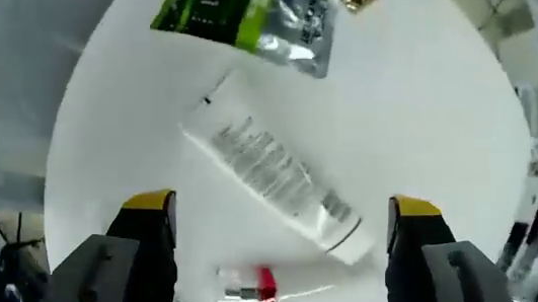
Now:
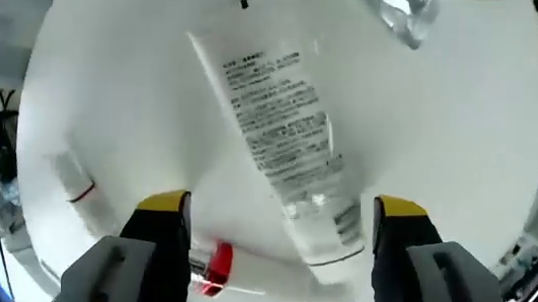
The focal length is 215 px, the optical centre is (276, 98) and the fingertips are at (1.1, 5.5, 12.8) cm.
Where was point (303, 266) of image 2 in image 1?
[328, 256]
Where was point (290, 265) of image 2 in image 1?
[320, 263]
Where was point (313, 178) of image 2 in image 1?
[293, 184]
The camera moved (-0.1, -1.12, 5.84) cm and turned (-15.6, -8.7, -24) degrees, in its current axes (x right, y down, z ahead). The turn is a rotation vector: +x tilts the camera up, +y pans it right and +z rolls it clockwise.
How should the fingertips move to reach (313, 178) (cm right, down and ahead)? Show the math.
Same point in image 1: (293, 184)
Lens distortion: small
Without the rotation = (293, 184) rotated by (15.6, 8.7, 24) degrees = (300, 129)
Parallax in y = 129 - 178 = -49 px
Pixels from centre = 129 - 98 = 31 px
Depth = (focal length * move down - pixels from centre * move ahead) / parallax = (215 * (-1.12) - 31 * 5.84) / (-49) = (-240.8 - 181.04) / (-49) = -421.84 / (-49) = 8.6 cm
Right of the camera ≈ 1.6 cm
Down from the camera ≈ 3.4 cm
Offset = (right, down, depth) - fingertips = (1.6, 3.4, 8.6) - (1.1, 5.5, 12.8) = (0.5, -2.1, -4.2) cm
Between the fingers? no
